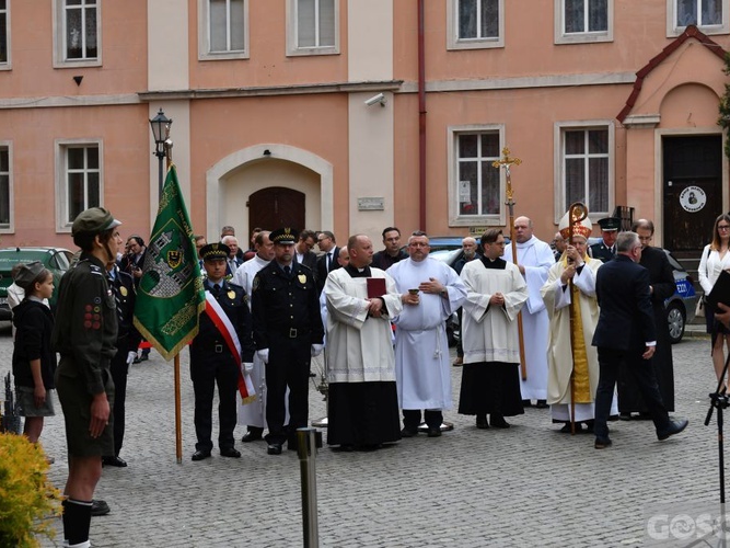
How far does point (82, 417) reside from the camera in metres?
7.71

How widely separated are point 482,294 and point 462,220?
1532 cm

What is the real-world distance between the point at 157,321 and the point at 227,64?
18909 millimetres

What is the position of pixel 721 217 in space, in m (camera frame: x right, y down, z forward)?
(4.37, -0.69, 16.56)

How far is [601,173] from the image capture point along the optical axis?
93.0ft

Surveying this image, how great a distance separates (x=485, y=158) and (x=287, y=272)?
17.2m

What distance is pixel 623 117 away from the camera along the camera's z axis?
27196mm

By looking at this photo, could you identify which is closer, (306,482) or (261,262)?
(306,482)

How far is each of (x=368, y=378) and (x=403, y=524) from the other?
3.44m

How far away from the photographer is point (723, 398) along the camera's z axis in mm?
8373

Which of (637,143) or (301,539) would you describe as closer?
(301,539)

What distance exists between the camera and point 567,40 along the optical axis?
91.3 ft

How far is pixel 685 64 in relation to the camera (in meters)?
26.6

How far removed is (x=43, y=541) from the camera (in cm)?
824

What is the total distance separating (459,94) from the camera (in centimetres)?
2860

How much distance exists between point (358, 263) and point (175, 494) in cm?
323

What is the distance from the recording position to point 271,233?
12.9m

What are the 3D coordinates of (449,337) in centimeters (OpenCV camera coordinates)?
(135, 101, 2171)

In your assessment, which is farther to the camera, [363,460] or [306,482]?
[363,460]

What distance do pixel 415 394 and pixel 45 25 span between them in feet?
67.6

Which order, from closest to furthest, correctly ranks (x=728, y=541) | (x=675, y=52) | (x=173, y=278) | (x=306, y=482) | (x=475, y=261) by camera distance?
1. (x=306, y=482)
2. (x=728, y=541)
3. (x=173, y=278)
4. (x=475, y=261)
5. (x=675, y=52)

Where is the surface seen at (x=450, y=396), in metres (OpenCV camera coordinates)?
(0.83, 1.18, 13.10)

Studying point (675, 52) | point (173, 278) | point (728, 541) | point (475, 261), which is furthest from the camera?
point (675, 52)
